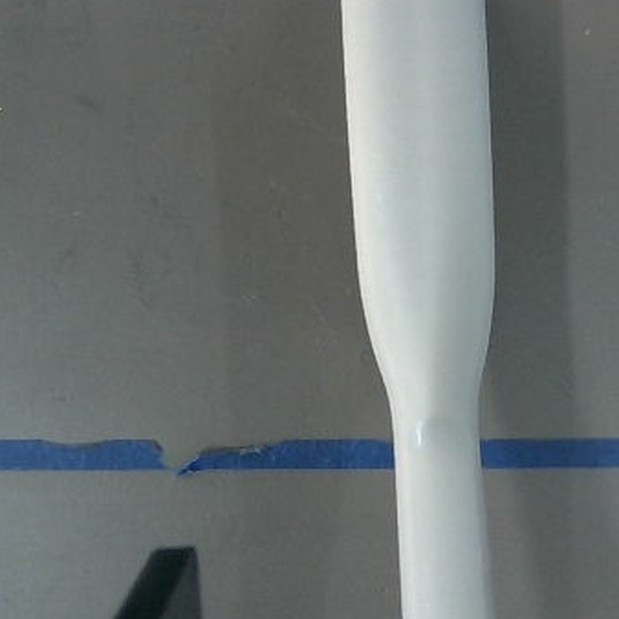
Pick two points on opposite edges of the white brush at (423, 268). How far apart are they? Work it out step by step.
Actual size ≈ 3.8 cm
Edges: (357, 271), (494, 265)
Apparent size = √((494 − 357)² + (271 − 265)²) = 137 px
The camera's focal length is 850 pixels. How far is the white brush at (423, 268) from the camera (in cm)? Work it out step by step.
Distance = focal length × actual size / apparent size = 850 × 3.8 / 137 = 23.6 cm
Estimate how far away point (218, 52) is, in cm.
27.5
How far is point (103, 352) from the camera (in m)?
0.276
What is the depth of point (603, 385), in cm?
28.6
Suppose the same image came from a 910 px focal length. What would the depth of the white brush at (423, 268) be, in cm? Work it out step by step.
Distance = focal length × actual size / apparent size = 910 × 3.8 / 137 = 25.2 cm
